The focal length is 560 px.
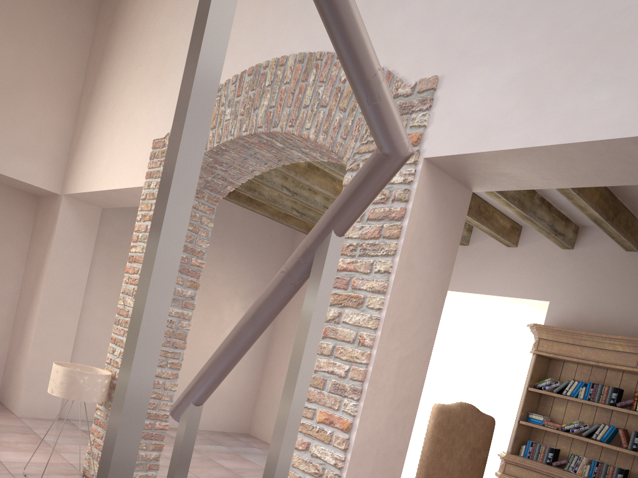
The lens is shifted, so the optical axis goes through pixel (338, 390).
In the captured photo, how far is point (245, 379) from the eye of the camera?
24.7ft

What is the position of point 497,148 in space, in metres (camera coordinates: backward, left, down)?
(-2.10, -0.59, -0.90)

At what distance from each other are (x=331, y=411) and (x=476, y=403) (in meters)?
6.49

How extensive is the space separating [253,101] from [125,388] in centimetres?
315

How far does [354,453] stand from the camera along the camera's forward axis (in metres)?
2.44

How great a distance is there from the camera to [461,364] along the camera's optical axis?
8.92 metres

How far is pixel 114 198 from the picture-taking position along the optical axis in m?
5.05

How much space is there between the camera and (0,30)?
4955 millimetres

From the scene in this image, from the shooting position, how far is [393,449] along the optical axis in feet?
8.59

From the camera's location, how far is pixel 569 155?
1996 millimetres

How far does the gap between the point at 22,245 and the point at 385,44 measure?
16.3 ft

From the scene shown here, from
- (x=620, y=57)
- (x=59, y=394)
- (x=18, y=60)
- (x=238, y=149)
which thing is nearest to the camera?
(x=620, y=57)

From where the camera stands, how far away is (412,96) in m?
2.42

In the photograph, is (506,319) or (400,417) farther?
(506,319)

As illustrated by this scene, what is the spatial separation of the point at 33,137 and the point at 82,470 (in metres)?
3.27

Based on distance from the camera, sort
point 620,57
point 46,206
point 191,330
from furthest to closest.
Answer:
point 191,330 > point 46,206 > point 620,57

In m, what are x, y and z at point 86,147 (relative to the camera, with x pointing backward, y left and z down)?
(-5.19, 2.31, -2.23)

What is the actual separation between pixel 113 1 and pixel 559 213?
4.42m

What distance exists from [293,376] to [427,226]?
1712 millimetres

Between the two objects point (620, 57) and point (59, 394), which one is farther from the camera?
point (59, 394)

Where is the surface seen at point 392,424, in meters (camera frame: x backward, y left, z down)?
(-2.58, -0.25, 0.16)

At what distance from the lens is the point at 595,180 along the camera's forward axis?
7.08 feet

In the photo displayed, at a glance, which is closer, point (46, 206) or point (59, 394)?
point (59, 394)
